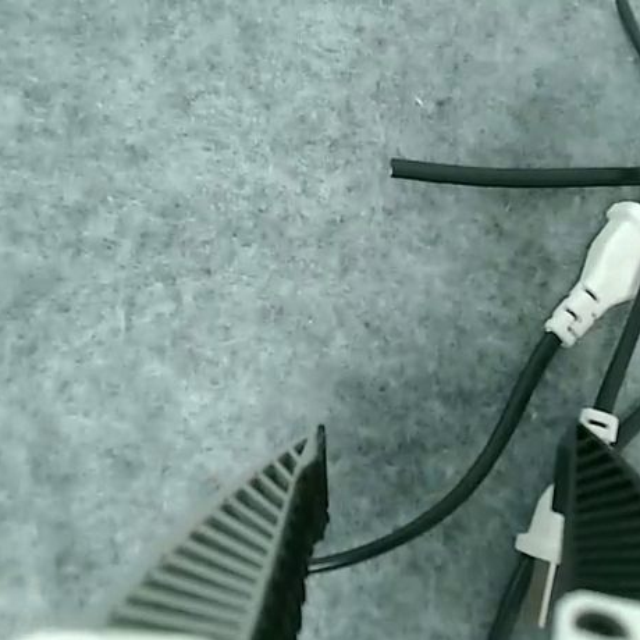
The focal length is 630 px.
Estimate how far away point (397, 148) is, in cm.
14.4
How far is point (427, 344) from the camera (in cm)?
14.1
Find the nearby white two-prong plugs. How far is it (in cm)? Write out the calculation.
Location: (612, 256)
Opposite edges: (584, 264), (637, 294)
Span in the image = √((637 − 584)² + (294 − 264)²) = 61 px
Physical span ≈ 1.3 cm
Depth = focal length × physical span ÷ span in the image = 630 × 1.3 ÷ 61 = 13.4 cm
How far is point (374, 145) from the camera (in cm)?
14.3
